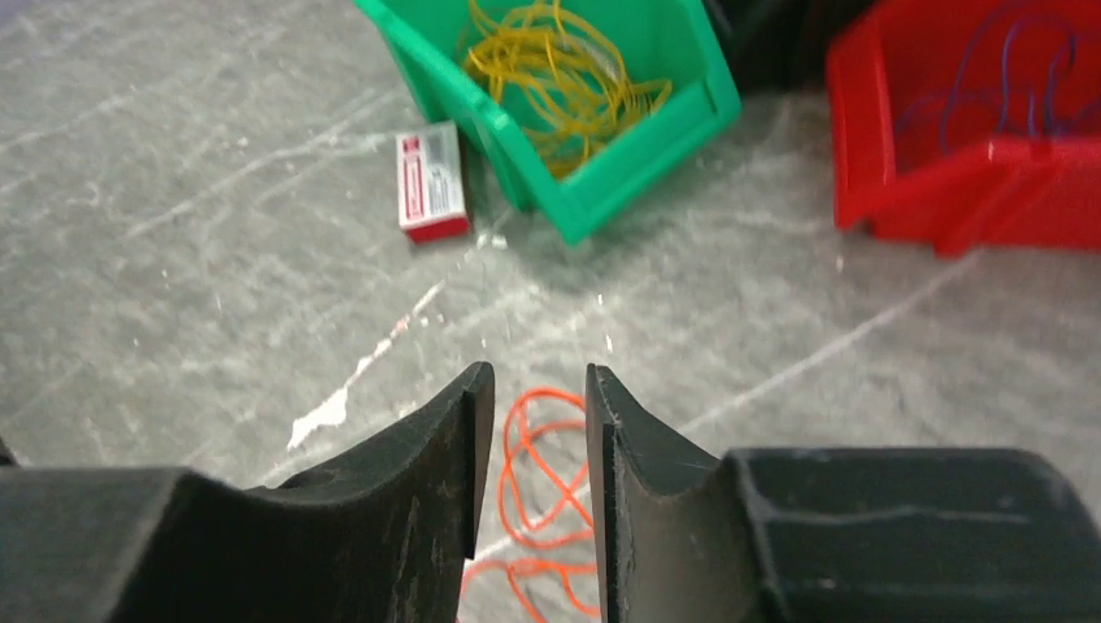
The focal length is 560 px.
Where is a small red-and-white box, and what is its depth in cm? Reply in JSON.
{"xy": [430, 182], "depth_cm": 31.9}
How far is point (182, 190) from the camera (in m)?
0.367
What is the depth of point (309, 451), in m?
0.278
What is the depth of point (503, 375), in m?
0.281
